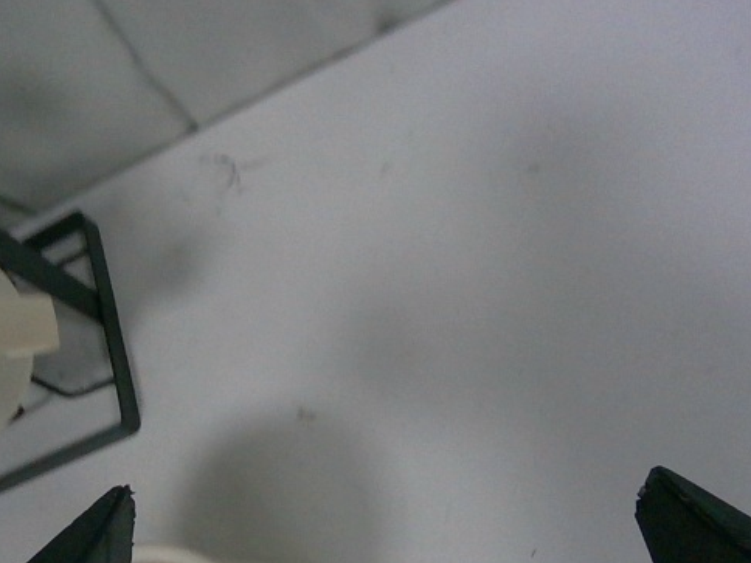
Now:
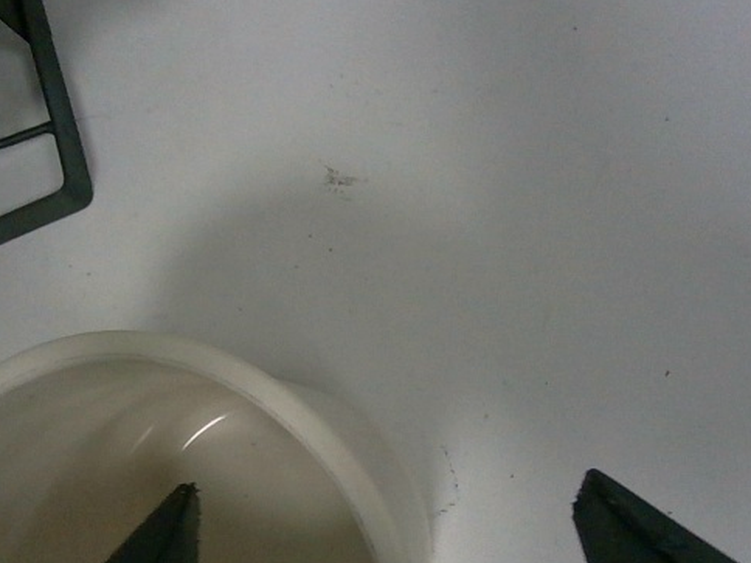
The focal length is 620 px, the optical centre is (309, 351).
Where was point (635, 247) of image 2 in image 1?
[505, 460]
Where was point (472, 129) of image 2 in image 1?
[393, 380]
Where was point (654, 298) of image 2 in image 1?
[520, 497]
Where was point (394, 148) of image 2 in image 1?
[342, 393]
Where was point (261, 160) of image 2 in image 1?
[254, 402]
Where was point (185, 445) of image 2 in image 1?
out of view
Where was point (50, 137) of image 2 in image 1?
[113, 386]
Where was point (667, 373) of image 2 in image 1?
[534, 552]
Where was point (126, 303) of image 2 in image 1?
[160, 503]
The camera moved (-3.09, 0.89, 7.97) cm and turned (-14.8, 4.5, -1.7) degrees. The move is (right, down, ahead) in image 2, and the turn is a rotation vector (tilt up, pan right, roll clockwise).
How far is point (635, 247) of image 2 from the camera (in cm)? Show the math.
Same point in image 1: (505, 460)
Lens distortion: small
Without the rotation = (505, 460) rotated by (14.8, -4.5, 1.7) degrees = (449, 303)
Disparity in x = 449 - 635 = -186 px
Pixels from centre = 449 - 309 = 140 px
Depth = (focal length × move right - pixels from centre × move ahead) / disparity = (620 × (-3.09) - 140 × 7.97) / (-186) = (-1915.8 - 1115.8) / (-186) = -3031.6 / (-186) = 16.3 cm
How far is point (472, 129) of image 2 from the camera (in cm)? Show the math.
Same point in image 1: (393, 380)
Lens distortion: small
Without the rotation = (393, 380) rotated by (14.8, -4.5, 1.7) degrees = (346, 220)
Disparity in x = 346 - 472 = -126 px
Pixels from centre = 346 - 309 = 37 px
Depth = (focal length × move right - pixels from centre × move ahead) / disparity = (620 × (-3.09) - 37 × 7.97) / (-126) = (-1915.8 - 294.89) / (-126) = -2210.69 / (-126) = 17.5 cm
